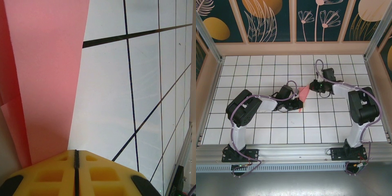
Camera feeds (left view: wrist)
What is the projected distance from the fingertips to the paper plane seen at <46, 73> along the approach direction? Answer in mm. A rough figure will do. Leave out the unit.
7
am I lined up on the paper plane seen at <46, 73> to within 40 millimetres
no
